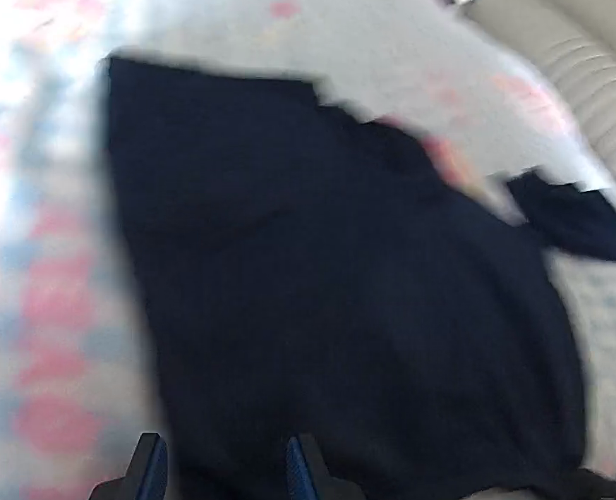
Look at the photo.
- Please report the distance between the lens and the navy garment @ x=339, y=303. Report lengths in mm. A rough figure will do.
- 194 millimetres
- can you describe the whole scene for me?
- a dark navy piece of clothing is laid out on a pale fabric with pink and blue patterns. two dark gripper fingertips show at the bottom edge, and there's something beige and padded-looking in the top right corner. the picture is a bit blurry.
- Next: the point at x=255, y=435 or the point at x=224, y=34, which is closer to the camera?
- the point at x=255, y=435
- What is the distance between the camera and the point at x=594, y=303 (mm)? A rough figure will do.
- 399 millimetres
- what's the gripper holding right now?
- nothing that i can see
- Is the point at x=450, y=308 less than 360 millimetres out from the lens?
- yes
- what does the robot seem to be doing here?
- it looks like it's handling or getting ready to fold a piece of clothing.
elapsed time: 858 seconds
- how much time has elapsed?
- 858 seconds have elapsed.
